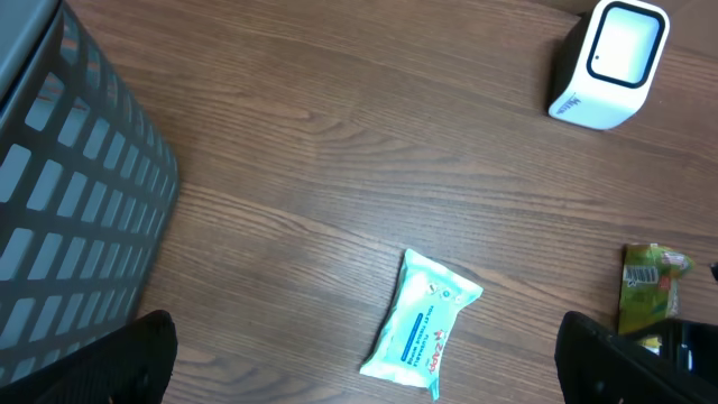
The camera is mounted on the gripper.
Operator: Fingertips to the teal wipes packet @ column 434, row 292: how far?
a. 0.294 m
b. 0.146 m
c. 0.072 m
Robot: a
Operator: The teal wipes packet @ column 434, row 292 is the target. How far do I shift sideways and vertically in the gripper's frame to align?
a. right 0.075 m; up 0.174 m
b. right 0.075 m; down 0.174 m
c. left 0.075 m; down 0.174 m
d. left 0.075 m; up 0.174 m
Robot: b
